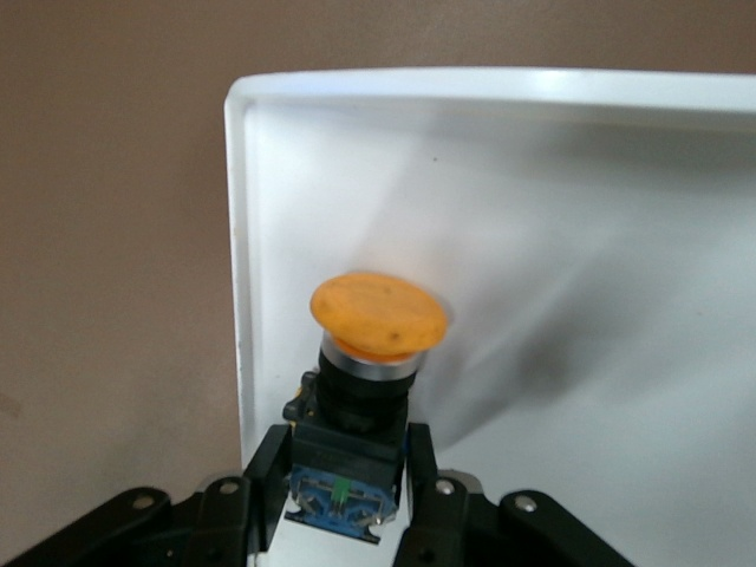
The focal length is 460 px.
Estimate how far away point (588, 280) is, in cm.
14.6
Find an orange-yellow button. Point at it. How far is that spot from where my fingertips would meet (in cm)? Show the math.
Where the fingertips would meet: at (350, 451), depth: about 16.4 cm
Orange-yellow button: at (382, 319), depth: about 13.0 cm
Ahead = object depth - fingertip depth = 13.0 - 16.4 = -3.4 cm
Right of the fingertips: about 1.1 cm
Down from the fingertips: about -5.0 cm
Total distance = sqrt(ahead^2 + right^2 + down^2) = sqrt((-3.4)^2 + 1.1^2 + (-5.0)^2) = 6.1 cm
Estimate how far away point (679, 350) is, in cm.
14.5
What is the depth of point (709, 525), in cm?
16.2
